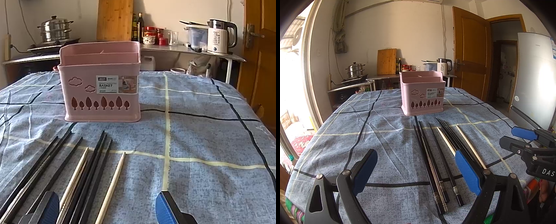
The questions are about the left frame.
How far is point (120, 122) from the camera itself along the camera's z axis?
37.3 centimetres

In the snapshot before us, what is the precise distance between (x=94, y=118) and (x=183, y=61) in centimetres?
149.5

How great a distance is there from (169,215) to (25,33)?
2.021 metres

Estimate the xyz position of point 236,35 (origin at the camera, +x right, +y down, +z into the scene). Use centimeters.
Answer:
(66.0, -52.8, 116.9)

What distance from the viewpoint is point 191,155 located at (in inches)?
11.05

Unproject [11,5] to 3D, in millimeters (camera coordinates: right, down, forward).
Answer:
(-1035, -1002, 1356)

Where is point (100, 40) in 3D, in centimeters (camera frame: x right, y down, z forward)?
(-30.6, -63.1, 168.4)

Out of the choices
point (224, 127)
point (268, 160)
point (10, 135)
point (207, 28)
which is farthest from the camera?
point (207, 28)

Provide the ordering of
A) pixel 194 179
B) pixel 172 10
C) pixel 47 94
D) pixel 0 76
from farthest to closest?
pixel 172 10, pixel 0 76, pixel 47 94, pixel 194 179

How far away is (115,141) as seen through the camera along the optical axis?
12.33 inches

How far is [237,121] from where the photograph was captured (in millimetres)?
385

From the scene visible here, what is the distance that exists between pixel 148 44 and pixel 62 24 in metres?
0.697

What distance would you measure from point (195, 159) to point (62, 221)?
0.190 meters

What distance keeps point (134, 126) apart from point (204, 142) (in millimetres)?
124

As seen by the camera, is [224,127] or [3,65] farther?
[3,65]

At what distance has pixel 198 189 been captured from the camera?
22.4cm

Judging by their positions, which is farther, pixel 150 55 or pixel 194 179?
pixel 150 55

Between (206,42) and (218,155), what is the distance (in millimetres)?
1345

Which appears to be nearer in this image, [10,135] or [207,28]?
[10,135]

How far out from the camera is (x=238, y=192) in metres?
0.217

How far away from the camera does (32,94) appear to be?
0.506m

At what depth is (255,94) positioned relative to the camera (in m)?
1.391

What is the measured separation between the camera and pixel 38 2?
1.619 meters
